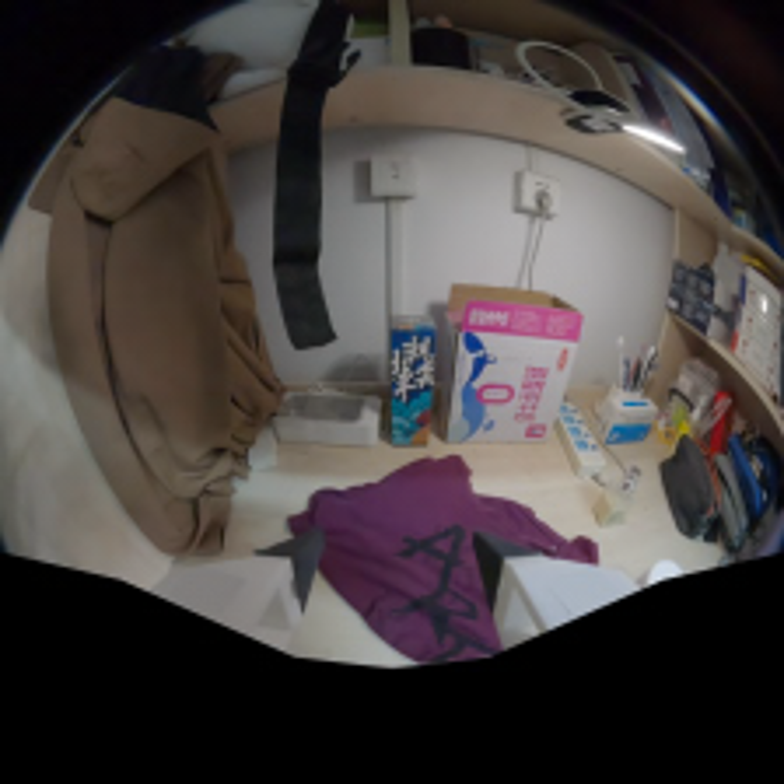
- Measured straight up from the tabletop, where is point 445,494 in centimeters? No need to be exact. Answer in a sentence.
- It's 2 centimetres up.
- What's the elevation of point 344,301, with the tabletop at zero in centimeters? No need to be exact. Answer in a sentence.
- It's 22 centimetres up.
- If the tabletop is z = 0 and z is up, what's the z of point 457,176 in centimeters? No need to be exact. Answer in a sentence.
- Its height is 50 centimetres.
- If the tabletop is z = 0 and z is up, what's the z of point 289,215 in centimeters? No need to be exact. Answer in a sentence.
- Its height is 40 centimetres.
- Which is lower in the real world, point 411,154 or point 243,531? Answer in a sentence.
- Point 243,531 is lower.
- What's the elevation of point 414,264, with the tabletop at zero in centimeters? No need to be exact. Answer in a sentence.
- It's 30 centimetres up.
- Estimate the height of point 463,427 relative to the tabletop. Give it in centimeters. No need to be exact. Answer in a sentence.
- It's 4 centimetres up.
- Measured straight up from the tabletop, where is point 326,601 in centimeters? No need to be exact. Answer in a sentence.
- Its height is 0 centimetres.
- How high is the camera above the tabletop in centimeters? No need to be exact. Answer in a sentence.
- The camera is at 39 centimetres.
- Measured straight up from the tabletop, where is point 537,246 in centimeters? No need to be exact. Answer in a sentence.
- It's 37 centimetres up.
